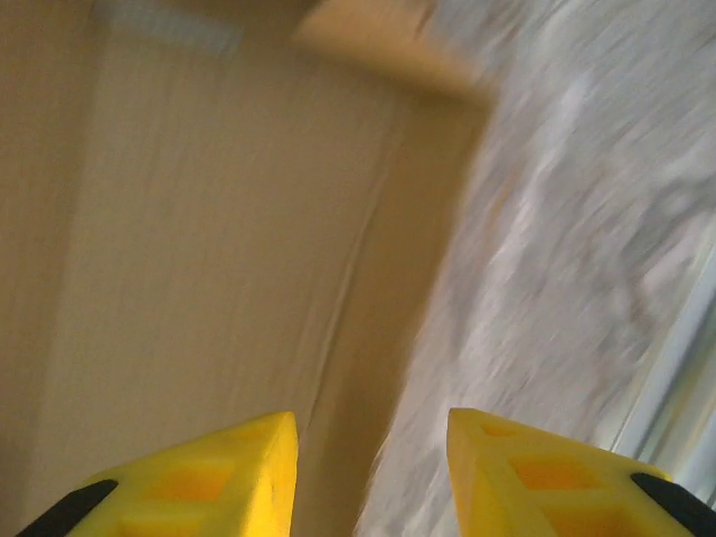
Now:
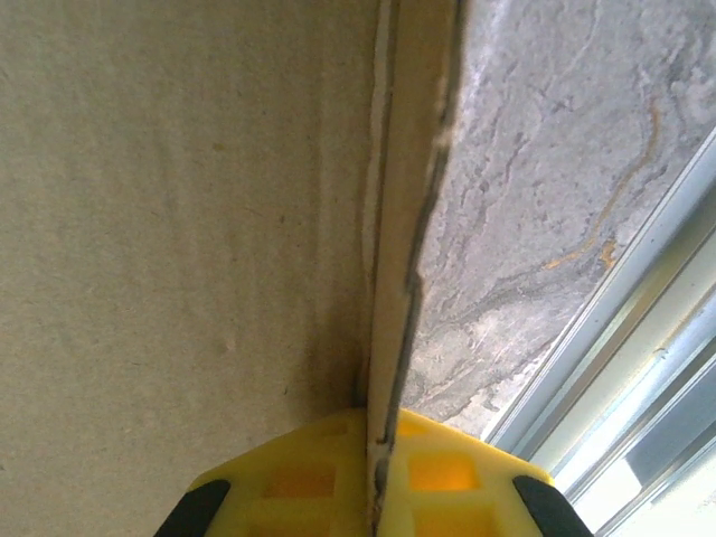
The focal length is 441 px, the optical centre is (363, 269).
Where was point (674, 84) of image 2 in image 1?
[605, 353]
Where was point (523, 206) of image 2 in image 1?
[530, 414]
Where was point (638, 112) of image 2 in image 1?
[588, 366]
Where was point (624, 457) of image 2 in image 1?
out of view
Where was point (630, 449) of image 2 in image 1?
out of view
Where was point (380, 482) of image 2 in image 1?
on the gripper
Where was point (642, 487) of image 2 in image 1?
out of view
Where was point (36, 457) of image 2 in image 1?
out of view
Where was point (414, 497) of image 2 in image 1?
on the gripper
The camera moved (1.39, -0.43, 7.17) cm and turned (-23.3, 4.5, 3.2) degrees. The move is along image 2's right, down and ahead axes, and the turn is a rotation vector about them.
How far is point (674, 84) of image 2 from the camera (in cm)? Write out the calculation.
Match in image 1: (605, 353)
Lens distortion: small
Corrected for the turn = (605, 353) rotated by (23.3, -4.5, -3.2) degrees = (563, 159)
Parallax in x = 563 − 674 = -111 px
Pixels from centre = 563 − 363 = 200 px
Depth = (focal length × move right − pixels from centre × move ahead) / parallax = (441 × 1.39 − 200 × 7.17) / (-111) = (612.99 − 1434) / (-111) = -821.01 / (-111) = 7.4 cm
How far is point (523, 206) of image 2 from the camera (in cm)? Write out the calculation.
Match in image 1: (530, 414)
Lens distortion: small
Corrected for the turn = (530, 414) rotated by (23.3, -4.5, -3.2) degrees = (487, 220)
Parallax in x = 487 − 523 = -36 px
Pixels from centre = 487 − 363 = 124 px
Depth = (focal length × move right − pixels from centre × move ahead) / parallax = (441 × 1.39 − 124 × 7.17) / (-36) = (612.99 − 889.08) / (-36) = -276.09 / (-36) = 7.7 cm
